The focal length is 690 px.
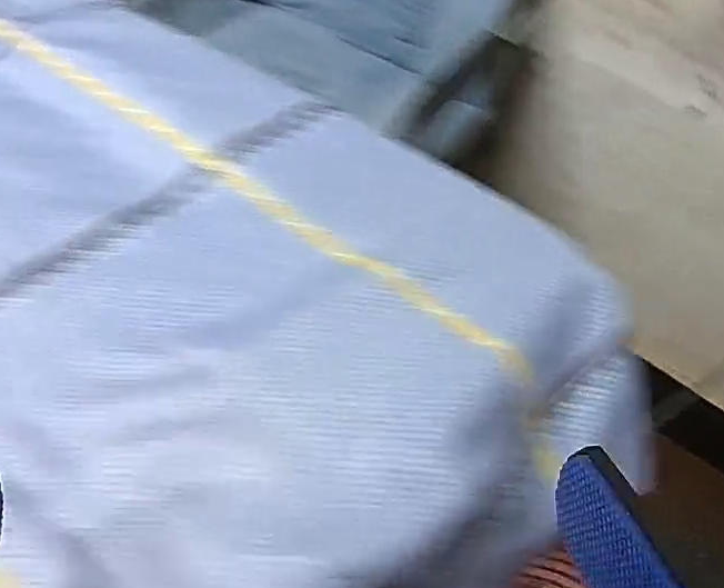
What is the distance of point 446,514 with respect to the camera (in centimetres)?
17.9

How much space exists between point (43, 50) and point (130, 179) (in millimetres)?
122

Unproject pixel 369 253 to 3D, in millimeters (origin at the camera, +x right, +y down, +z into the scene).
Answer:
(3, -14, 241)

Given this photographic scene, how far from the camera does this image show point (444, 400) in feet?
0.664

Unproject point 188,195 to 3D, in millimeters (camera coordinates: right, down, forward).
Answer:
(-65, -37, 251)

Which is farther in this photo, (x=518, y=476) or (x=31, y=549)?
(x=518, y=476)

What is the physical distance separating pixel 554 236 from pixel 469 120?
0.581 meters

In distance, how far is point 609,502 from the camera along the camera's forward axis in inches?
3.86

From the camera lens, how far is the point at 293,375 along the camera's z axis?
0.657ft

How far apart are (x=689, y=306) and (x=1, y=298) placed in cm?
107.0

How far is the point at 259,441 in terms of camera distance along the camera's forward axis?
0.597 feet

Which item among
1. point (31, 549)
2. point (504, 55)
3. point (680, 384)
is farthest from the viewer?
point (680, 384)

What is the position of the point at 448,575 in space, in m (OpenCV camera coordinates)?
(0.025, 0.078, 0.178)

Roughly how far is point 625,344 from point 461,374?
80 mm

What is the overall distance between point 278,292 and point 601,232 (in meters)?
0.955

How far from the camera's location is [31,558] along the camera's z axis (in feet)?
0.474

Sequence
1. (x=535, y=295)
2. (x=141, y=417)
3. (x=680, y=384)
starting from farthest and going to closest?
1. (x=680, y=384)
2. (x=535, y=295)
3. (x=141, y=417)

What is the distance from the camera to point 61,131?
268 millimetres

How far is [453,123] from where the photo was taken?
2.642ft

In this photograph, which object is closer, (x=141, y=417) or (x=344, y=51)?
(x=141, y=417)

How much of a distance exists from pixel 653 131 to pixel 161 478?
3.123 ft

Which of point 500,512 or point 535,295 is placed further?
point 535,295

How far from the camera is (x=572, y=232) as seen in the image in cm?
111.0
